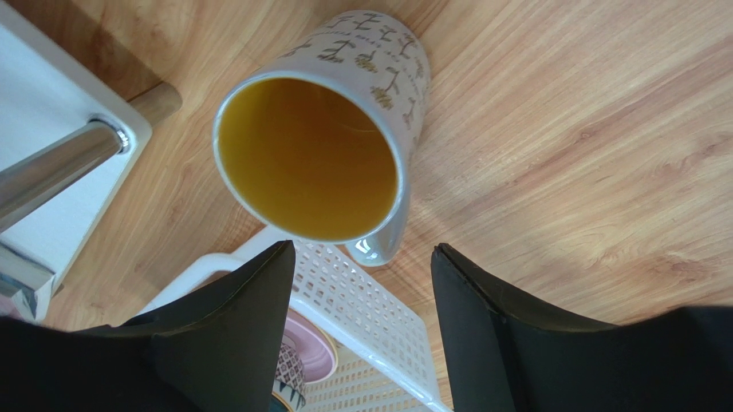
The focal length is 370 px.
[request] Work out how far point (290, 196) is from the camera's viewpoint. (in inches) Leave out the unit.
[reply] 7.8
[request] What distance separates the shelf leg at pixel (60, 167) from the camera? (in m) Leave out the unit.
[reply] 0.213
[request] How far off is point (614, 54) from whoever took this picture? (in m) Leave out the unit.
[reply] 0.207
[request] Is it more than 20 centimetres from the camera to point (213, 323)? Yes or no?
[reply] no
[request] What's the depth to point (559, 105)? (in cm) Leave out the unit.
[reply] 23.1
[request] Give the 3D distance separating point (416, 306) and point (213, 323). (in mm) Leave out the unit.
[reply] 337
